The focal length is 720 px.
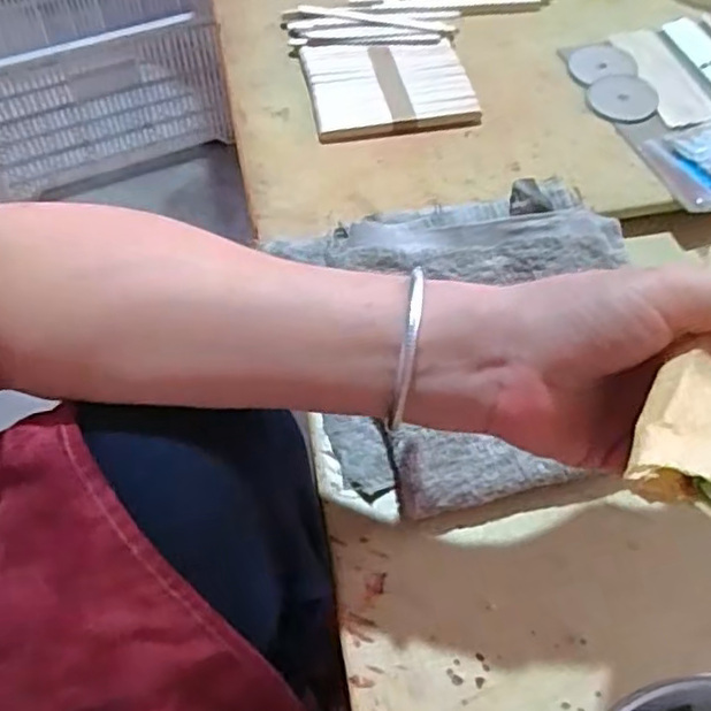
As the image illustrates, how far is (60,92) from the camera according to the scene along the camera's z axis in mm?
1372

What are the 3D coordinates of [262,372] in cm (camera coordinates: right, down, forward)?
(-3.7, 0.7, 29.1)

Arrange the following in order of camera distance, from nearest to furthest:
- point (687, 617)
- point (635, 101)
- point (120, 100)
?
point (687, 617) < point (635, 101) < point (120, 100)

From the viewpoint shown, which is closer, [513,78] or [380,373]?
[380,373]

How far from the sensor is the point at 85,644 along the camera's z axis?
0.30 metres

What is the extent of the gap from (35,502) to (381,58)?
1.447 feet

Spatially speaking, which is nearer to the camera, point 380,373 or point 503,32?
point 380,373

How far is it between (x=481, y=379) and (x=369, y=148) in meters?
0.30

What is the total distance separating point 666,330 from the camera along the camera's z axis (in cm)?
26.9

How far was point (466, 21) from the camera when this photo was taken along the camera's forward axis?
0.63 meters

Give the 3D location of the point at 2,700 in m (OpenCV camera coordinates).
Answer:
(-0.154, 0.151, 0.315)

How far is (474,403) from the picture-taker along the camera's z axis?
287 millimetres

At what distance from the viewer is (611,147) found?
54.0cm

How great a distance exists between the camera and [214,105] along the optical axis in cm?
156.1

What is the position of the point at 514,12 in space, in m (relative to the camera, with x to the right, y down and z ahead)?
(0.141, -0.304, 0.638)

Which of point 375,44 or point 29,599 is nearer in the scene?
point 29,599

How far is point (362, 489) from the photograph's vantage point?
1.294 feet

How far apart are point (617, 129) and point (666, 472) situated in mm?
396

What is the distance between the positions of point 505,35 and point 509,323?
0.43 meters

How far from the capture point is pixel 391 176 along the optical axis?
0.51 meters

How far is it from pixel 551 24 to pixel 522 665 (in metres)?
0.53

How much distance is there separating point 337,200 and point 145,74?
112.1cm

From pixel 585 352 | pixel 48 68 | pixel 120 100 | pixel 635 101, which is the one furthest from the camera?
pixel 120 100
